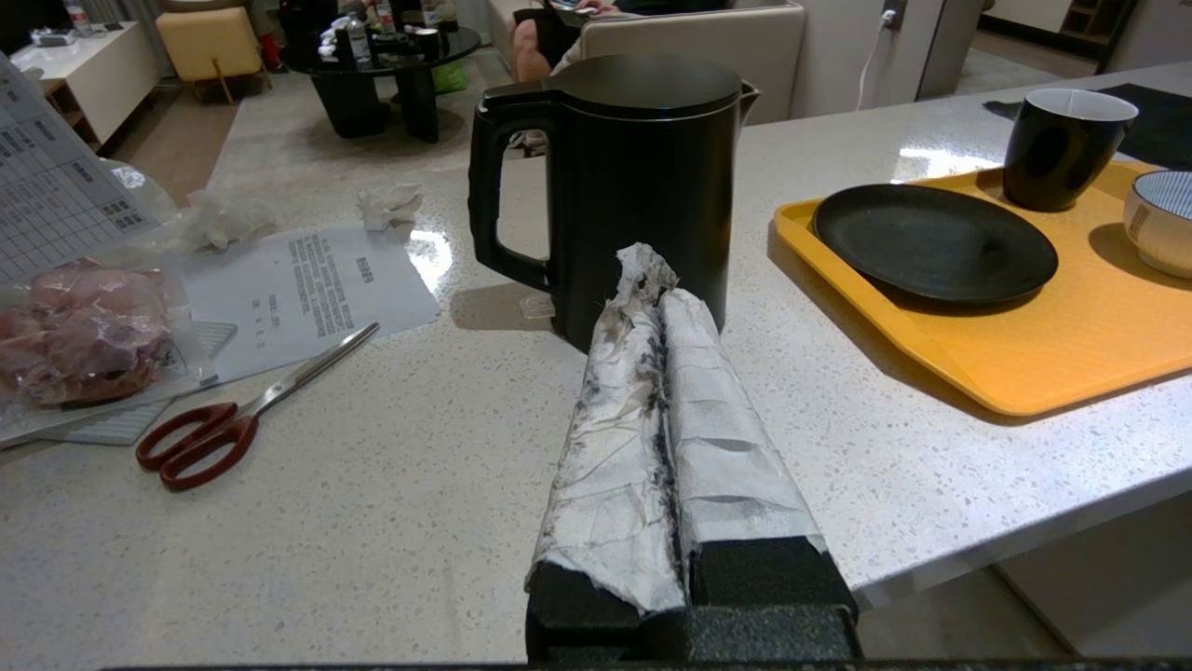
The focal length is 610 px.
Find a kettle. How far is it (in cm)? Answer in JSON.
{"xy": [633, 177], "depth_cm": 36.6}
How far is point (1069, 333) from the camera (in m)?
0.466
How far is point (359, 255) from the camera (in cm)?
57.2
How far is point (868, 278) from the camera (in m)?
0.521
